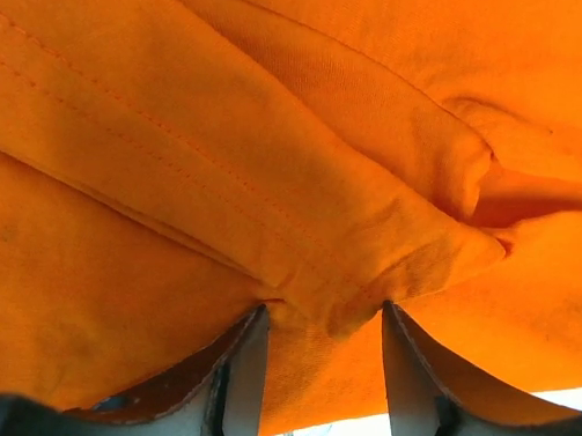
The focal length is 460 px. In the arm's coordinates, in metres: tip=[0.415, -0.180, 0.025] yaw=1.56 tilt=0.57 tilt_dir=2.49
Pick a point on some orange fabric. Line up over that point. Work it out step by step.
Orange fabric: pixel (186, 153)
Where the gripper would land: (323, 316)
Gap right in the image ≈ -0.036 m
Gap up in the image ≈ 0.057 m
Image right, in the arm's axes = (cos(yaw), sin(yaw)) = (cos(1.56), sin(1.56)) = (0.011, 1.000)
Image up, in the arm's axes = (-sin(yaw), cos(yaw)) = (-1.000, 0.011)
Move = gap right × image right + gap up × image up = -0.036 × (0.011, 1.000) + 0.057 × (-1.000, 0.011) = (-0.057, -0.035) m
Target = tip + move = (0.415, -0.180) + (-0.057, -0.035) = (0.358, -0.215) m
Length of the move = √((-0.057)² + (-0.035)²) = 0.067 m
Already lined up (within 0.02 m)? 0.067 ≥ 0.02, so no
